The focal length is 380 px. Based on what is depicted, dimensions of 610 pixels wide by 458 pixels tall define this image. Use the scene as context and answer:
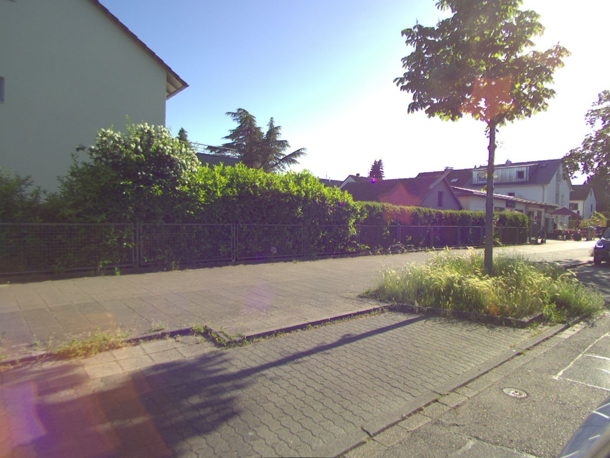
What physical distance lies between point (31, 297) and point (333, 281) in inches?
206

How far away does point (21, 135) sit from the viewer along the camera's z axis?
10.7 metres

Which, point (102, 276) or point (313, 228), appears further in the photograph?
point (313, 228)

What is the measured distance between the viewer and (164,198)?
8.81 meters

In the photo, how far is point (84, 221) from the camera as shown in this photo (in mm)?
7814

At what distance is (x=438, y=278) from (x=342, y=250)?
19.6 feet

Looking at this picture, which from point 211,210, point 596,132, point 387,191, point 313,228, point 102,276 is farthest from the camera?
point 387,191

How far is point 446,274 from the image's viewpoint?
7.02 meters

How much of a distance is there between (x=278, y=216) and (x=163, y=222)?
319 centimetres

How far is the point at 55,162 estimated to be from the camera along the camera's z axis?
1128cm

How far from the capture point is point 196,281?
24.1ft

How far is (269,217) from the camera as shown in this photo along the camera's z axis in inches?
427

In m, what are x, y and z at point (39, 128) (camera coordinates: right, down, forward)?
(-7.79, -2.83, 10.99)

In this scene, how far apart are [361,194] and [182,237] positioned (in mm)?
22088

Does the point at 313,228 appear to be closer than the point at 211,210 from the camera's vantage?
No

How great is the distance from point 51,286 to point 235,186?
4861mm

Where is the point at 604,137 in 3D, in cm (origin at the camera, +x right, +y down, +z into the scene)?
(1465, -431, 1860)

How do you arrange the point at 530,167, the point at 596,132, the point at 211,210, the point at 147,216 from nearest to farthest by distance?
the point at 147,216, the point at 211,210, the point at 596,132, the point at 530,167

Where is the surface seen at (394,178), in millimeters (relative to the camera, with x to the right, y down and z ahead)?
(6972, -3782, 29501)

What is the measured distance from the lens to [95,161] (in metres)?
8.10

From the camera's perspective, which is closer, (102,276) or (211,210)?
(102,276)

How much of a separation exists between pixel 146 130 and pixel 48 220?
271 cm

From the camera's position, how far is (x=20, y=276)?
274 inches
